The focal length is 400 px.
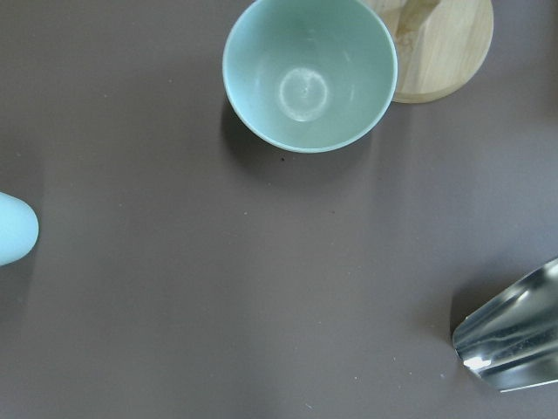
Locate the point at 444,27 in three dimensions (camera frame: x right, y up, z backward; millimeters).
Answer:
(150, 165, -367)

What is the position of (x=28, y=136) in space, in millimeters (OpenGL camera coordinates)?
(-225, 64, -360)

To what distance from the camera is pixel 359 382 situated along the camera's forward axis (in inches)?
13.88

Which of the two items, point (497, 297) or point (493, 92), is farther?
point (493, 92)

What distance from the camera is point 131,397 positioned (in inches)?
13.66

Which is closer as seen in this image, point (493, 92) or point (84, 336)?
point (84, 336)

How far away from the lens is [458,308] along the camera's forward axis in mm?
359

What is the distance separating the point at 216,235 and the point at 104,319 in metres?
0.122

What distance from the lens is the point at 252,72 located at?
34.6 cm

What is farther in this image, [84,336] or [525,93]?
[525,93]

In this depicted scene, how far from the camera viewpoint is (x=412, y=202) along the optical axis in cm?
36.4

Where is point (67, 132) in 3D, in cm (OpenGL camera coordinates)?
(-19.1, 6.8, -36.1)

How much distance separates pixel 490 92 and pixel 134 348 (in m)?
0.395

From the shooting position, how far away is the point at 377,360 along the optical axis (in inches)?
13.95

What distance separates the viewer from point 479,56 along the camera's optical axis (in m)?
0.367

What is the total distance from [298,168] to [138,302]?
7.26 inches

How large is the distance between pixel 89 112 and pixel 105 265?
139 mm

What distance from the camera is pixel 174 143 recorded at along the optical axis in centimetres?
36.3

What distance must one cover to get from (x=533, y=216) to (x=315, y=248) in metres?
0.201

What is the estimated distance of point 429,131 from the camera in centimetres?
36.9

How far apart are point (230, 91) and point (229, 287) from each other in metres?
0.166
